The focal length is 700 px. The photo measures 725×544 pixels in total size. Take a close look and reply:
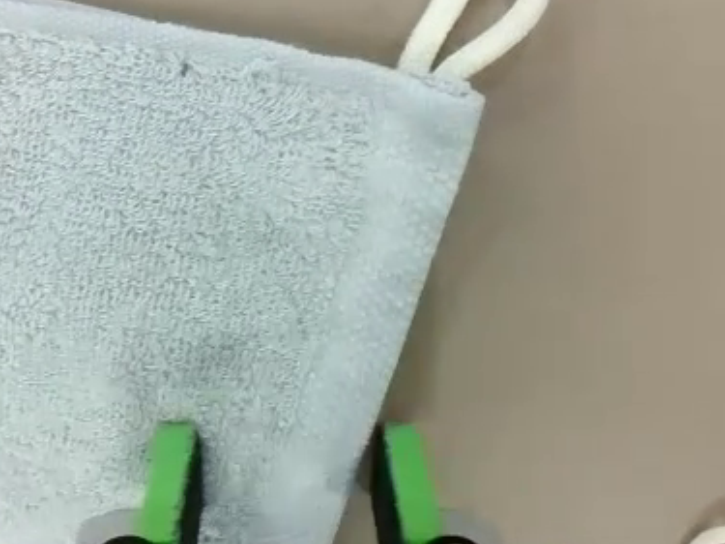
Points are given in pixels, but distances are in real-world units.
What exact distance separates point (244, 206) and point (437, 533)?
7.1cm

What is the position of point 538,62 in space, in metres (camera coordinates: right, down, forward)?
(0.036, -0.042, 0.134)

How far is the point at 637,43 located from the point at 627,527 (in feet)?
0.388

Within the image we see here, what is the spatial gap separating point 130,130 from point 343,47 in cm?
4.5

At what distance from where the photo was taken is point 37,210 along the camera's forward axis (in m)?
0.132

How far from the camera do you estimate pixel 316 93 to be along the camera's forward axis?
0.129m

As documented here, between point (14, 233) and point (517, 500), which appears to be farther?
point (517, 500)

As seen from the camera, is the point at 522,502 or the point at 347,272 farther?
the point at 522,502

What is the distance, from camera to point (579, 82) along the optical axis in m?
0.136

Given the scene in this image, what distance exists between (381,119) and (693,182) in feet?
0.235

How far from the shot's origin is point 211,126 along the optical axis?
130mm

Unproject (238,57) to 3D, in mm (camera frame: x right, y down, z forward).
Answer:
(-23, -41, 127)

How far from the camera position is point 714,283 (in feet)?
0.493

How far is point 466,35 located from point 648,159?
4.7 centimetres

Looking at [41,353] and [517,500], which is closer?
[41,353]

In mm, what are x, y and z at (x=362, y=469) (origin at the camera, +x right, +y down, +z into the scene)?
(0, 44, 152)

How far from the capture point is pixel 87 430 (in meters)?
0.141

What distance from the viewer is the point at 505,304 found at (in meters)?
0.147

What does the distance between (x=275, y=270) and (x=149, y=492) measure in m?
0.050

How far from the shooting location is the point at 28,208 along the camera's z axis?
5.19 inches

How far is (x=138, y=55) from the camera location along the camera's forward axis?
12.6cm
